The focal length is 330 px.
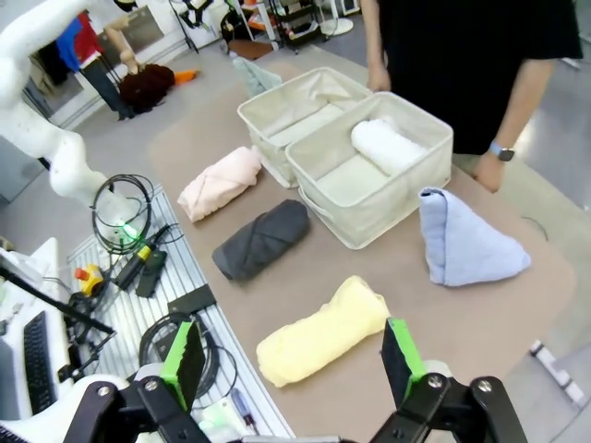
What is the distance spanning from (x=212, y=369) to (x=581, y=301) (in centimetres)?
164.8

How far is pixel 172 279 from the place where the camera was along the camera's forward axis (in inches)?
36.04

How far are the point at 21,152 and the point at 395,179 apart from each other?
4523mm

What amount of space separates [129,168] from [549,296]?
2934 mm

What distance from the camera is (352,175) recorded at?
75.2 centimetres

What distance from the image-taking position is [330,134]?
0.707 m

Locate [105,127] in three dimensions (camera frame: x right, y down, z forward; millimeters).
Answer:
(-2166, -1150, 3278)

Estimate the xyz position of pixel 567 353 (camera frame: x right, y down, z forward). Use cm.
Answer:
(123.9, 56.8, 108.5)

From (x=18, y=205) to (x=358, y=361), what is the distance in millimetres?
4439

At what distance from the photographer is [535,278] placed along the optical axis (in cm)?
51.2

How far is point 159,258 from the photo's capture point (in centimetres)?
95.1

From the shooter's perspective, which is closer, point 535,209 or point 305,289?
point 305,289

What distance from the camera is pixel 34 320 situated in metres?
0.868

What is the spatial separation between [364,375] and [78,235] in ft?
8.766

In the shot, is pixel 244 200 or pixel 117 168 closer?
pixel 244 200

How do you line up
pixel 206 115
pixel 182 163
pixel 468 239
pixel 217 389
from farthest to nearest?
pixel 206 115 → pixel 182 163 → pixel 217 389 → pixel 468 239

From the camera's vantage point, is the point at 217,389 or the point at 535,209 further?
the point at 535,209

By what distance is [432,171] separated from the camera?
1.972ft

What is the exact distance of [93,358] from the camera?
2.478ft

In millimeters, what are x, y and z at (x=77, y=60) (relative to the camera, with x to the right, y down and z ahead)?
(-2060, -1585, 2390)

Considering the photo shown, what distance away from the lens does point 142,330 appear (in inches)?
33.26

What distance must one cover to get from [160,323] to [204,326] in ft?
0.443

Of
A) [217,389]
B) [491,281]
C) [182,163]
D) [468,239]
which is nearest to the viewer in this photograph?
[468,239]
